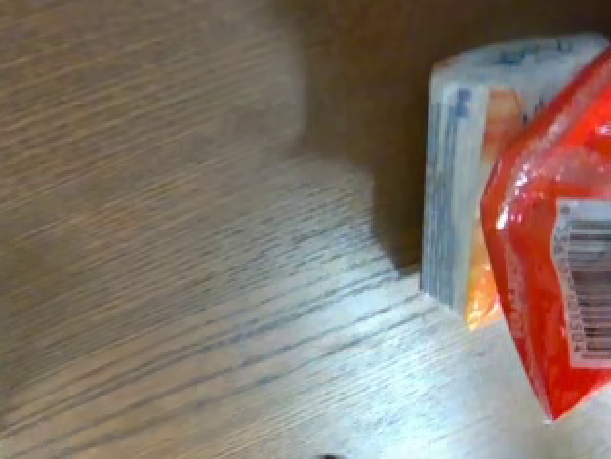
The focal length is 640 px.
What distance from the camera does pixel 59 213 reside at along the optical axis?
6.19 inches

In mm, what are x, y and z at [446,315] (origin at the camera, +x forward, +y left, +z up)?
(238, -49, -31)

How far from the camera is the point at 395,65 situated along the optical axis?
0.185 m

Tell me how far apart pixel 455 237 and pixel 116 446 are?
0.411 ft

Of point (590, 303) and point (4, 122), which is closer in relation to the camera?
point (4, 122)

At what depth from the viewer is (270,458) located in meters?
0.231

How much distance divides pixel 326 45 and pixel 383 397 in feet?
0.438

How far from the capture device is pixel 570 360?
0.164 meters

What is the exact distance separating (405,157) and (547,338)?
0.066 m

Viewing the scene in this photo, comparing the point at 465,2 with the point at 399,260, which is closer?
the point at 465,2

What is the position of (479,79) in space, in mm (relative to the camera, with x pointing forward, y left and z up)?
(179, -44, 39)

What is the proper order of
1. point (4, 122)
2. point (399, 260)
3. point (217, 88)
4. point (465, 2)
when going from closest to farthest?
1. point (4, 122)
2. point (217, 88)
3. point (465, 2)
4. point (399, 260)

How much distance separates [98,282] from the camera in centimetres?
17.0

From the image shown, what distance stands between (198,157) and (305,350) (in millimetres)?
81

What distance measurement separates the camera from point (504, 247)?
0.575 ft

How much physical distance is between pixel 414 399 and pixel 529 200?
0.350 feet

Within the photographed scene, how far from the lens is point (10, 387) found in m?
0.171

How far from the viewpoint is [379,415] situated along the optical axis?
0.246 m

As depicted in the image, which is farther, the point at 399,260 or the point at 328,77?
the point at 399,260

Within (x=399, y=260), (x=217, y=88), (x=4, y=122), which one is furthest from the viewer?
(x=399, y=260)

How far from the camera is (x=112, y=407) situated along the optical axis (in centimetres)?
19.0

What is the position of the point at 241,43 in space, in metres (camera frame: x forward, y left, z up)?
(0.162, 0.017, 0.046)

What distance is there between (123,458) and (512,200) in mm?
142
